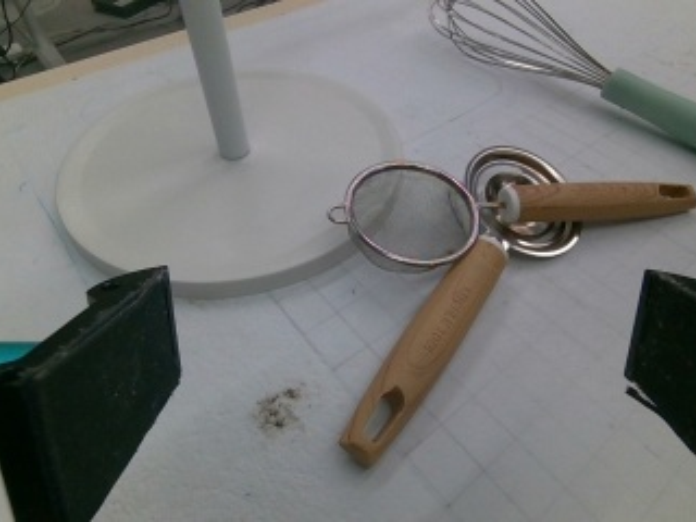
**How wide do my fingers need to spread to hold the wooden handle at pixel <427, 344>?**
0.021 m.

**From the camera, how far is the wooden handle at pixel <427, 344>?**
0.197 m.

